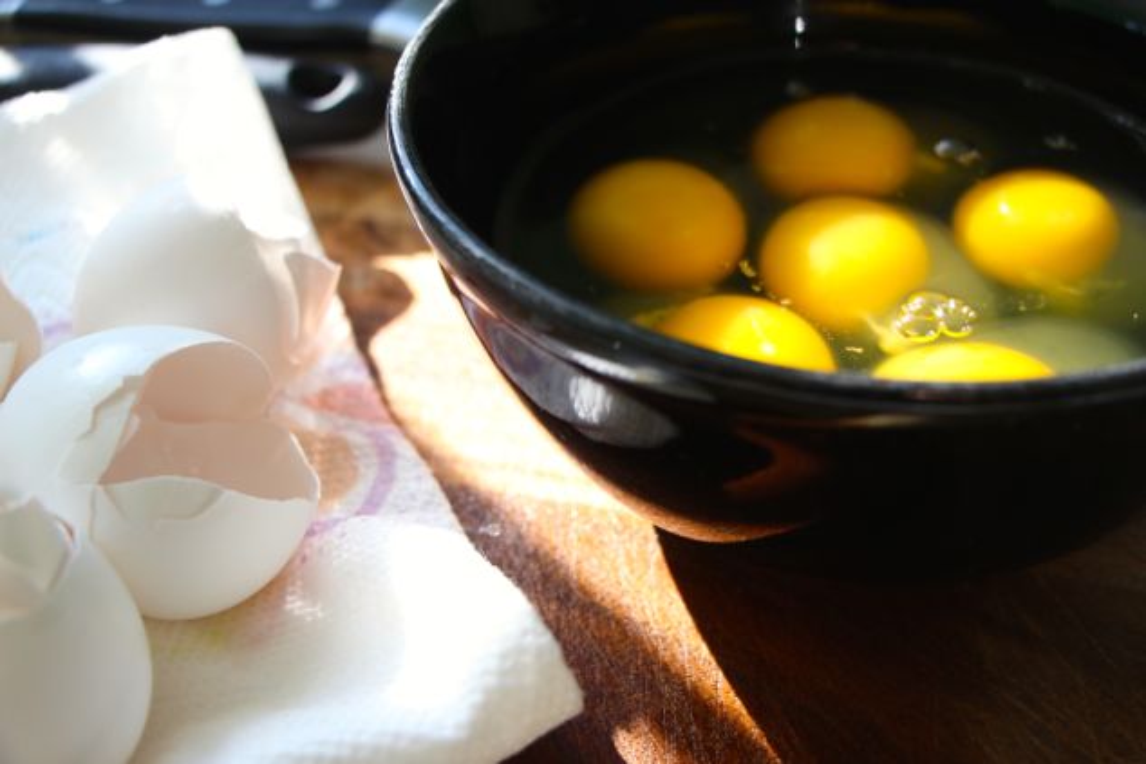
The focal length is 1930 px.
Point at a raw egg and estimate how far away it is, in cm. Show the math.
Position in the image: (751, 331)
Endpoints: (671, 313), (830, 351)
Apparent span = sqrt((830 - 671)^2 + (351 - 313)^2) = 163 px
True span: about 3.4 cm
Distance from the camera = focal length * true span / apparent span = 1930 * 3.4 / 163 = 40.3 cm
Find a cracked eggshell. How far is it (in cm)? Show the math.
Position in the image: (208, 275)
Endpoints: (89, 250), (331, 300)
Apparent span = sqrt((331 - 89)^2 + (300 - 250)^2) = 247 px
True span: about 5.5 cm
Distance from the camera = focal length * true span / apparent span = 1930 * 5.5 / 247 = 43.0 cm
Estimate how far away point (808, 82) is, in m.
0.482
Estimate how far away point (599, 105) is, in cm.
47.3
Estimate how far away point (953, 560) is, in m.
0.365
